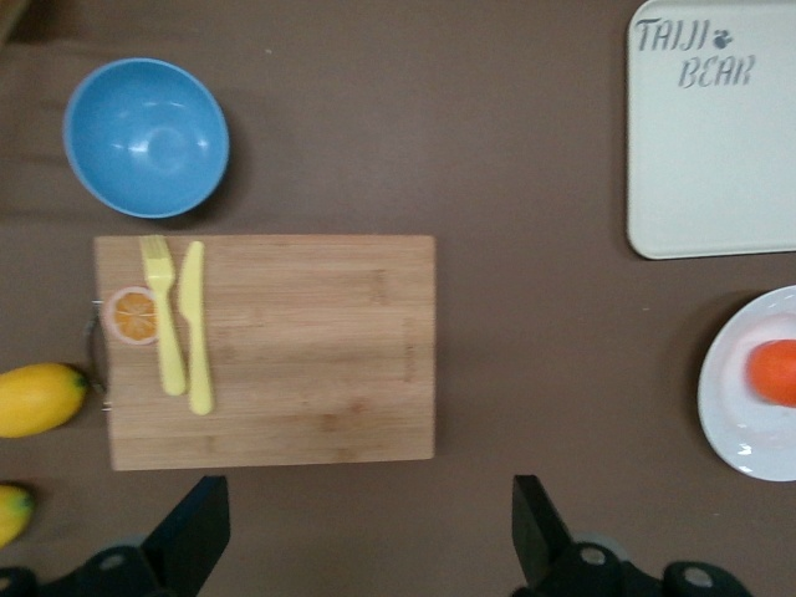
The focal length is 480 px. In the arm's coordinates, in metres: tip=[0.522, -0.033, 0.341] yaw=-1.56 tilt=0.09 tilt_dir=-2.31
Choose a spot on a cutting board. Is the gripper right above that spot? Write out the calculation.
Cutting board: pixel (319, 322)
Spot straight below the gripper: (369, 316)
Error right in the picture ≈ -0.051 m
Error up in the picture ≈ -0.004 m
Picture right, in the arm's axes = (cos(yaw), sin(yaw)) = (cos(-1.56), sin(-1.56)) = (0.011, -1.000)
Picture up, in the arm's axes = (-sin(yaw), cos(yaw)) = (1.000, 0.011)
Move = error right × picture right + error up × picture up = -0.051 × (0.011, -1.000) + (-0.004) × (1.000, 0.011) = (-0.005, 0.051) m
Goal = tip + move = (0.522, -0.033) + (-0.005, 0.051) = (0.517, 0.018) m
Length of the move = √((-0.005)² + 0.051²) = 0.051 m
Lined up (within 0.02 m)? 0.051 ≥ 0.02, so no
